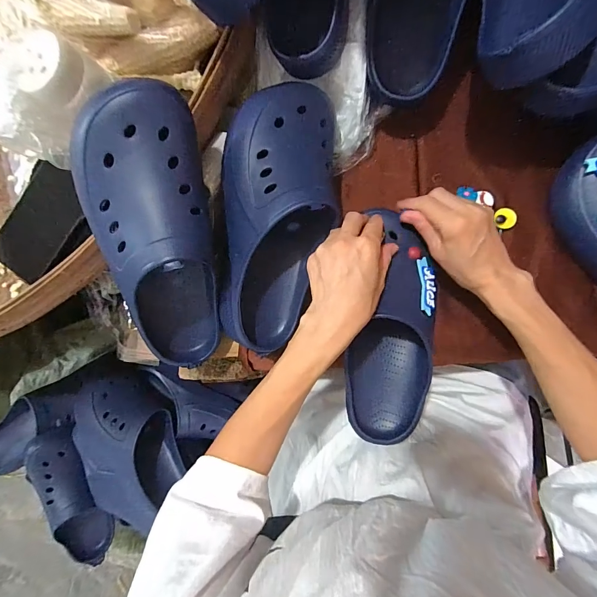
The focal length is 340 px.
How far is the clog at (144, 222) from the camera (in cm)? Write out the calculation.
Edges: (120, 80), (174, 365)
Actual size ~ 29.8 cm
Size in the image = sqrt((174 - 120)**2 + (365 - 80)**2) = 290 px
Depth = focal length * actual size / size in the image = 340 * 29.8 / 290 = 34.9 cm
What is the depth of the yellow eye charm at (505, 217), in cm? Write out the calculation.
Edges: (504, 207), (504, 231)
Actual size ~ 2.8 cm
Size in the image = 231 - 207 = 24 px
Depth = focal length * actual size / size in the image = 340 * 2.8 / 24 = 39.7 cm
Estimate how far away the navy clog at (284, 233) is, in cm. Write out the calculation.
Edges: (282, 82), (279, 350)
Actual size ~ 29.6 cm
Size in the image = sqrt((282 - 279)**2 + (350 - 82)**2) = 268 px
Depth = focal length * actual size / size in the image = 340 * 29.6 / 268 = 37.6 cm
